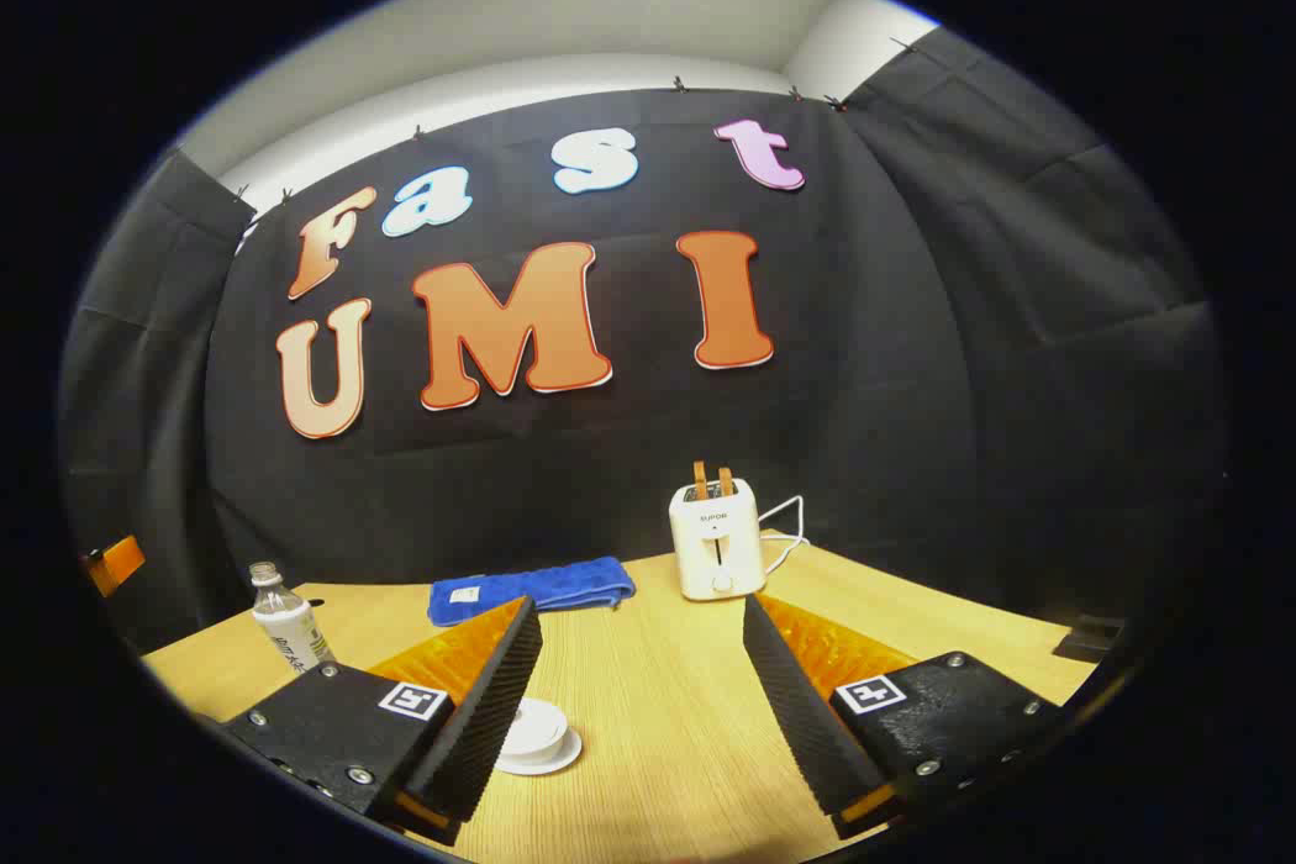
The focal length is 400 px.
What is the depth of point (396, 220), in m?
0.677
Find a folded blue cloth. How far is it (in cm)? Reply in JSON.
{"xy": [532, 588], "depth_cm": 61.6}
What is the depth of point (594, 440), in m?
0.775
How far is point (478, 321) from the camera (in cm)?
71.9
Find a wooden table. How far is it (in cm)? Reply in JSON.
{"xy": [642, 665], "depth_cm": 36.7}
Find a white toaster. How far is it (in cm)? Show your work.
Position in the image: (715, 541)
Endpoints: (674, 546), (759, 534)
Span in pixels = √((759 − 674)² + (546 − 534)²) = 86 px
Real span ≈ 12.3 cm
Distance from the camera = focal length × real span / span in pixels = 400 × 12.3 / 86 = 57.2 cm
